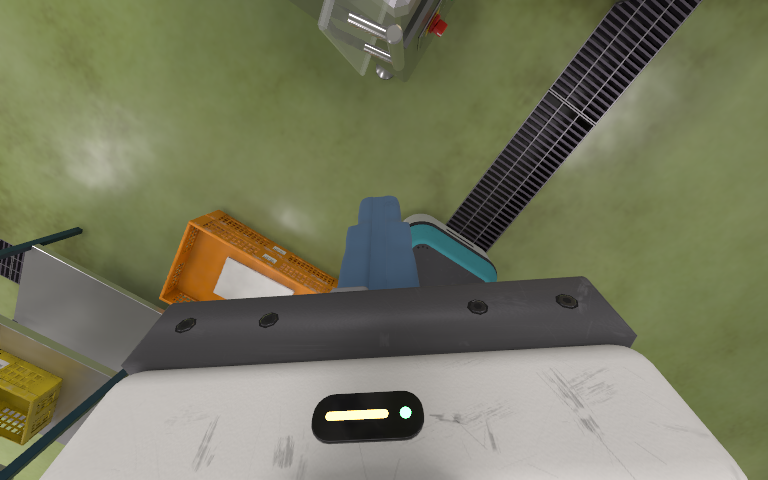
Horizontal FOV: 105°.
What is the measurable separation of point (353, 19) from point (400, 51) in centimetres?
4.1

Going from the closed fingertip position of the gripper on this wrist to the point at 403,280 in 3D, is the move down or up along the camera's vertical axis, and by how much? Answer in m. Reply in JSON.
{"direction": "down", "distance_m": 0.028}

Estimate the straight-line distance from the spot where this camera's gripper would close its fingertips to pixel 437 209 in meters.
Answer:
1.198

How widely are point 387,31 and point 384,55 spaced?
0.290 feet

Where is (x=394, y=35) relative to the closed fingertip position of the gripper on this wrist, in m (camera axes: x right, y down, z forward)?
(0.009, -0.123, 0.037)

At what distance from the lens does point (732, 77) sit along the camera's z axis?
1.077 meters

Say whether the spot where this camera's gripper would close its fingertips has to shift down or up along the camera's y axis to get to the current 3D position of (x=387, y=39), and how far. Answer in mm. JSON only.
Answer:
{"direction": "up", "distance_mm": 121}

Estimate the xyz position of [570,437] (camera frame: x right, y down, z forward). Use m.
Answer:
(0.029, 0.031, 0.046)

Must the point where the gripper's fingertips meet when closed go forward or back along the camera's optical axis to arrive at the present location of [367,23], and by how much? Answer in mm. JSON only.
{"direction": "forward", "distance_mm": 43}

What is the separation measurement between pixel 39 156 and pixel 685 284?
304.4 centimetres

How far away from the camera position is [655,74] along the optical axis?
1.092 m

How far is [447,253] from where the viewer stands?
3.655 feet

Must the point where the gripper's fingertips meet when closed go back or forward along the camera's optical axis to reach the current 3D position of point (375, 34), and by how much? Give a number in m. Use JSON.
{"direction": "forward", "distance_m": 0.046}

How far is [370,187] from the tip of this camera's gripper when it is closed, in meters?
1.177

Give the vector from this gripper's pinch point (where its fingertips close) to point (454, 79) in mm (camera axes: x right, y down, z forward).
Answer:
(274, -603, 984)

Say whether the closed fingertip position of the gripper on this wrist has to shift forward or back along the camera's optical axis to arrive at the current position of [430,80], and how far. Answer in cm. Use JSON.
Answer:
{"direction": "forward", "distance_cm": 99.1}

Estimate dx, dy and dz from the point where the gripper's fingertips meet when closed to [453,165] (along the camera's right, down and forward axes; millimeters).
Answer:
(296, -300, 1096)

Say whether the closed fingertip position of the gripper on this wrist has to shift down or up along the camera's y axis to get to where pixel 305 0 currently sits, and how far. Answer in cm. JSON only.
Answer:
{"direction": "up", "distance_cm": 54.8}

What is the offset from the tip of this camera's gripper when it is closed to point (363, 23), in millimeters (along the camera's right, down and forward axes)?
(-12, -135, 43)

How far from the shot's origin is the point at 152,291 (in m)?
1.608
